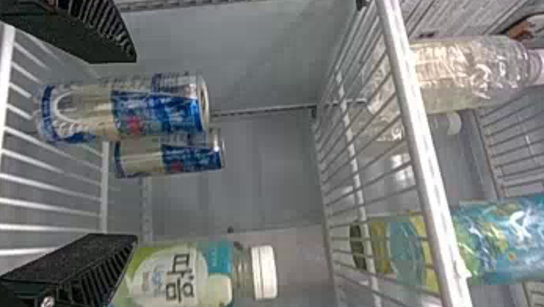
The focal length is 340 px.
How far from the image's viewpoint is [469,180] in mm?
585

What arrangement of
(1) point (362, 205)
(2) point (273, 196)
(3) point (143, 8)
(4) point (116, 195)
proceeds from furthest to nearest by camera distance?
(2) point (273, 196) → (4) point (116, 195) → (1) point (362, 205) → (3) point (143, 8)

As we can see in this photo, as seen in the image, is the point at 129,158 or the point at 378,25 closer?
the point at 378,25

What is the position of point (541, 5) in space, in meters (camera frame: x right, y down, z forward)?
(0.278, -0.153, 0.357)

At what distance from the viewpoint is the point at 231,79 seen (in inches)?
17.20

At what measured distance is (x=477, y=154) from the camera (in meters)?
0.59

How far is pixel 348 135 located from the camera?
387 millimetres

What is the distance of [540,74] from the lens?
0.951 ft

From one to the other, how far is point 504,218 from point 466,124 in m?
0.39

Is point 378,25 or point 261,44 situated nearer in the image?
point 378,25

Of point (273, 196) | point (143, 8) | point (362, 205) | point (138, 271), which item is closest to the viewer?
point (138, 271)

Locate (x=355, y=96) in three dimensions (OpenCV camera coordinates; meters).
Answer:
(0.083, -0.058, 0.345)

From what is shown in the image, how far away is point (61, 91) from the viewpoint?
10.37 inches

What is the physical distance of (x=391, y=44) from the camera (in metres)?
0.23

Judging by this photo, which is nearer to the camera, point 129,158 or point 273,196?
point 129,158

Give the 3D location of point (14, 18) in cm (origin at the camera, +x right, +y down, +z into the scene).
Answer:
(-9.4, -4.9, 11.8)

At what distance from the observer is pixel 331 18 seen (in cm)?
33.3

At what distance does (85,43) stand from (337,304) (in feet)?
1.59

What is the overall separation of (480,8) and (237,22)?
9.76 inches

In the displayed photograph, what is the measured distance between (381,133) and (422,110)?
0.06m

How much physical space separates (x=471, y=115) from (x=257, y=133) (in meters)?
0.37

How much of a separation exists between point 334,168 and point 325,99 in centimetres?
9.8

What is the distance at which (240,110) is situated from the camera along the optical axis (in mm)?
544
